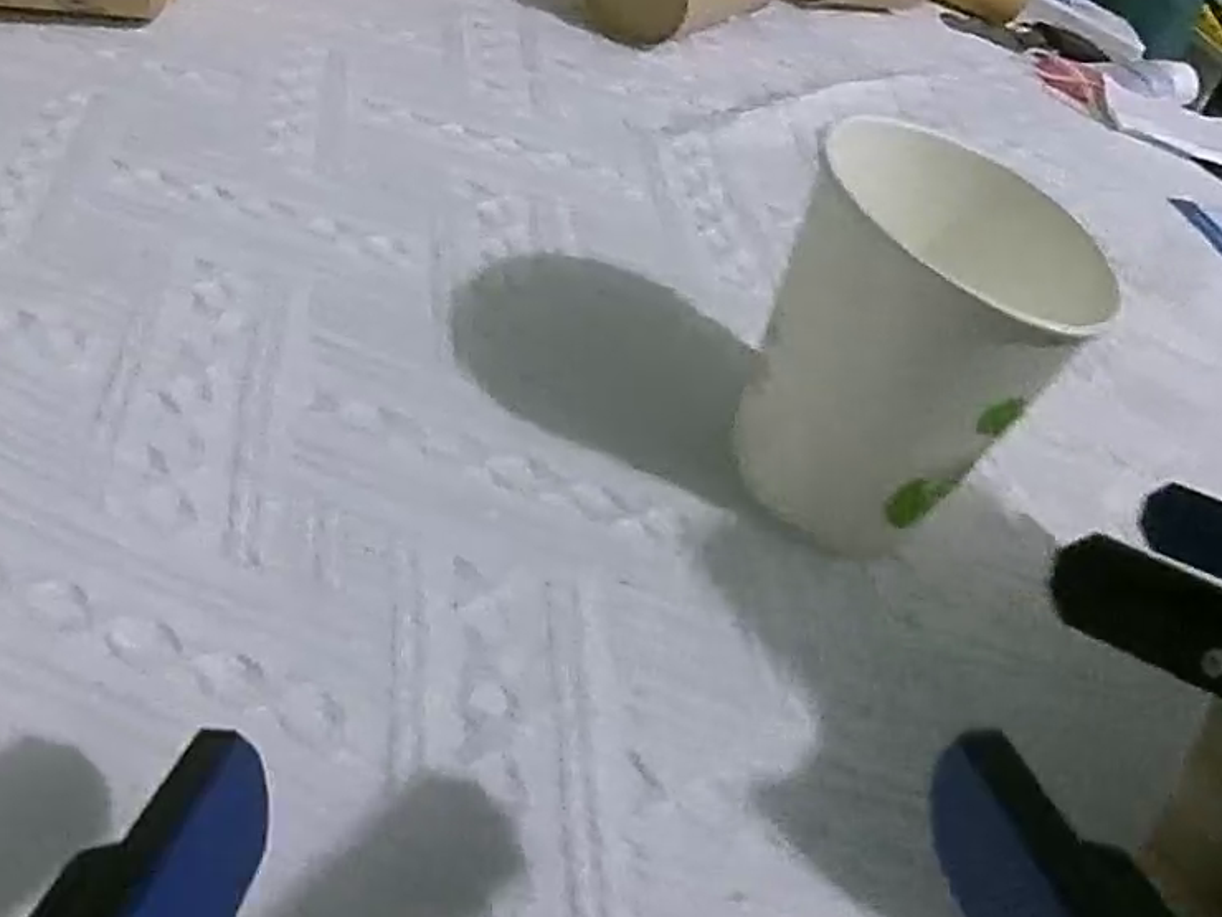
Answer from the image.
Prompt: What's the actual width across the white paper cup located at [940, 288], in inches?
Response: 2.3 inches

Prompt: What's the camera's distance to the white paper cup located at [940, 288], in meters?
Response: 0.174 meters

